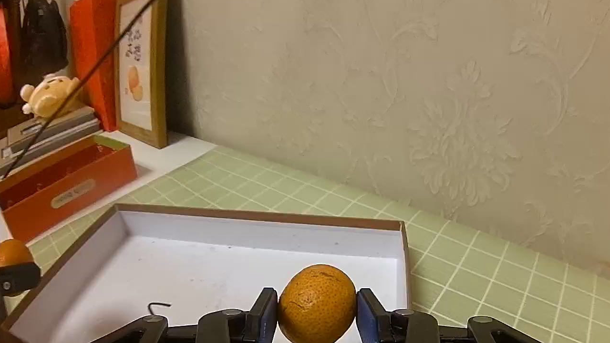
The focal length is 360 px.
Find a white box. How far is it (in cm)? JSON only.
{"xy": [199, 261], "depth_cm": 35.3}
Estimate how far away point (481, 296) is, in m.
0.296
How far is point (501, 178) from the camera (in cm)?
35.6
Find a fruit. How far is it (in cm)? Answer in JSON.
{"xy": [318, 302], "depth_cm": 12.4}
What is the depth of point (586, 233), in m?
0.310
